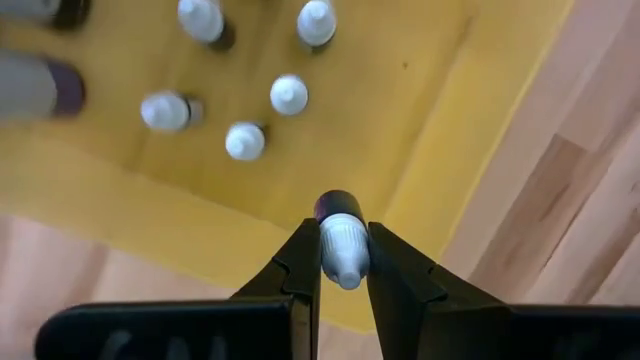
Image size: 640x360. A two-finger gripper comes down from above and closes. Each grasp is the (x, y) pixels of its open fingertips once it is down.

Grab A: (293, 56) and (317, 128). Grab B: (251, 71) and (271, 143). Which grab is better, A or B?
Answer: A

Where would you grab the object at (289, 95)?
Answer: [[265, 68], [318, 126]]

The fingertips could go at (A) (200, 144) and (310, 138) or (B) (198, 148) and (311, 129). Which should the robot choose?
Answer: A

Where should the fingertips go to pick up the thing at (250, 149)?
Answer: [[244, 107], [259, 168]]

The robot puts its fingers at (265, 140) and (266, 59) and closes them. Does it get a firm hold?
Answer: No

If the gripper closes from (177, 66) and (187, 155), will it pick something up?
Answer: Yes

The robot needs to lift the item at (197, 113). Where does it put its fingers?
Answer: [[176, 77], [187, 145]]

